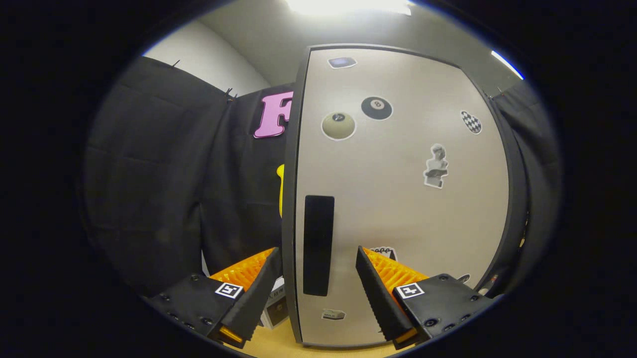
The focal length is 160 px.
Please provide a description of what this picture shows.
A fisheye view shows a two-jawed gripper with orange pads in front of a pale, dark-edged panel decorated with stickers, with dark curtains and a pink letter F in the background.

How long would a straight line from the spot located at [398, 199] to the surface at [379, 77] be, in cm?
23 cm.

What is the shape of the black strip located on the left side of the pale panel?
A tall, narrow rectangle

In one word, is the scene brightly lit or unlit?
Lit

